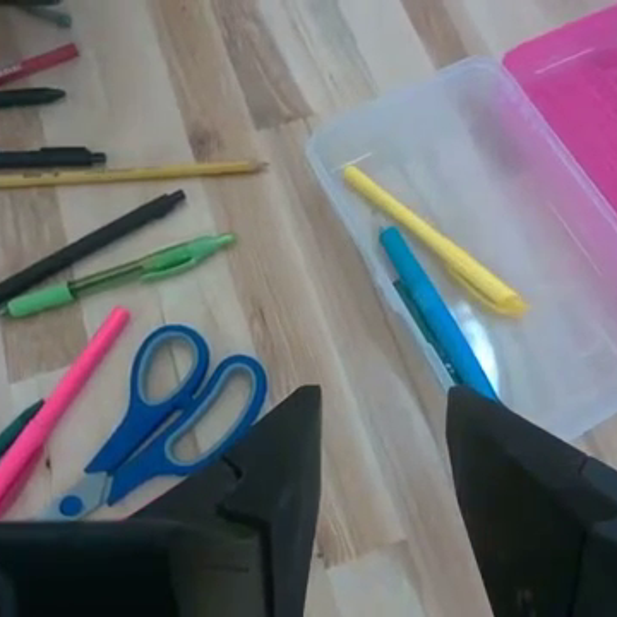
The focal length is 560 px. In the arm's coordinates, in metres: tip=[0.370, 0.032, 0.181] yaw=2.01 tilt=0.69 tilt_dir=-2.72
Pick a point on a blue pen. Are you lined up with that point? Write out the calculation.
Blue pen: at (417, 281)
Going straight down, the gripper lands at: (345, 469)
Error right in the picture ≈ 0.040 m
Error up in the picture ≈ 0.103 m
Picture right, in the arm's axes = (cos(yaw), sin(yaw)) = (cos(2.01), sin(2.01)) = (-0.425, 0.905)
Picture up, in the arm's axes = (-sin(yaw), cos(yaw)) = (-0.905, -0.425)
Move = error right * picture right + error up * picture up = 0.040 * (-0.425, 0.905) + 0.103 * (-0.905, -0.425) = (-0.110, -0.008) m
Goal = tip + move = (0.370, 0.032) + (-0.110, -0.008) = (0.260, 0.024) m
Distance to move = sqrt((-0.110)^2 + (-0.008)^2) = 0.110 m
Lined up (within 0.02 m)? 0.110 >= 0.02, so no
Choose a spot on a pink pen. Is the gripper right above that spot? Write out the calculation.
Pink pen: at (0, 489)
Going straight down, the gripper lands at: (345, 469)
Error right in the picture ≈ -0.175 m
Error up in the picture ≈ -0.012 m
Picture right, in the arm's axes = (cos(yaw), sin(yaw)) = (cos(2.01), sin(2.01)) = (-0.425, 0.905)
Picture up, in the arm's axes = (-sin(yaw), cos(yaw)) = (-0.905, -0.425)
Move = error right * picture right + error up * picture up = -0.175 * (-0.425, 0.905) + (-0.012) * (-0.905, -0.425) = (0.085, -0.153) m
Goal = tip + move = (0.370, 0.032) + (0.085, -0.153) = (0.455, -0.121) m
Distance to move = sqrt(0.085^2 + (-0.153)^2) = 0.175 m
Lined up (within 0.02 m)? 0.175 >= 0.02, so no
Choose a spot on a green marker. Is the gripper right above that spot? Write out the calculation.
Green marker: at (180, 257)
Going straight down, the gripper lands at: (345, 469)
Error right in the picture ≈ -0.096 m
Error up in the picture ≈ 0.118 m
Picture right, in the arm's axes = (cos(yaw), sin(yaw)) = (cos(2.01), sin(2.01)) = (-0.425, 0.905)
Picture up, in the arm's axes = (-sin(yaw), cos(yaw)) = (-0.905, -0.425)
Move = error right * picture right + error up * picture up = -0.096 * (-0.425, 0.905) + 0.118 * (-0.905, -0.425) = (-0.066, -0.137) m
Goal = tip + move = (0.370, 0.032) + (-0.066, -0.137) = (0.304, -0.105) m
Distance to move = sqrt((-0.066)^2 + (-0.137)^2) = 0.152 m
Lined up (within 0.02 m)? 0.152 >= 0.02, so no
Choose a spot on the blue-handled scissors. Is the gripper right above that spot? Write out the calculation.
Blue-handled scissors: at (134, 456)
Going straight down, the gripper lands at: (345, 469)
Error right in the picture ≈ -0.111 m
Error up in the picture ≈ 0.006 m
Picture right, in the arm's axes = (cos(yaw), sin(yaw)) = (cos(2.01), sin(2.01)) = (-0.425, 0.905)
Picture up, in the arm's axes = (-sin(yaw), cos(yaw)) = (-0.905, -0.425)
Move = error right * picture right + error up * picture up = -0.111 * (-0.425, 0.905) + 0.006 * (-0.905, -0.425) = (0.042, -0.103) m
Goal = tip + move = (0.370, 0.032) + (0.042, -0.103) = (0.412, -0.071) m
Distance to move = sqrt(0.042^2 + (-0.103)^2) = 0.111 m
Lined up (within 0.02 m)? 0.111 >= 0.02, so no
